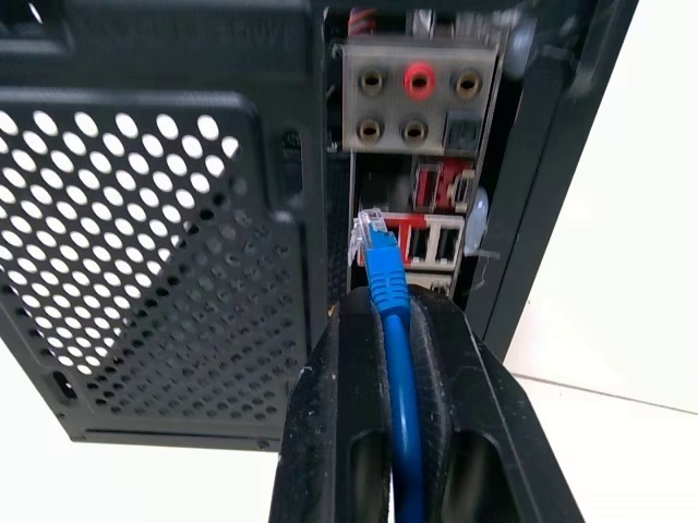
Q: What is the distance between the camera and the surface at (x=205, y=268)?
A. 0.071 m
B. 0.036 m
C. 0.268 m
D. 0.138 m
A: D. 0.138 m
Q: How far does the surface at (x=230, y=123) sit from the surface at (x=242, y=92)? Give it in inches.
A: 0.3 in
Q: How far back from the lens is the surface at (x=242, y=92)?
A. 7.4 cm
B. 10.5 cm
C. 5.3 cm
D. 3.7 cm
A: B. 10.5 cm
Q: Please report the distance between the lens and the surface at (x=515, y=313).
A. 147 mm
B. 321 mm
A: A. 147 mm
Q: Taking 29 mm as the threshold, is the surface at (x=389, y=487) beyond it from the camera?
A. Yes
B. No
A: A. Yes
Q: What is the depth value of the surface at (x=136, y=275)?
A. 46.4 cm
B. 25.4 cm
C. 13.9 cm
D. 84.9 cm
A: C. 13.9 cm
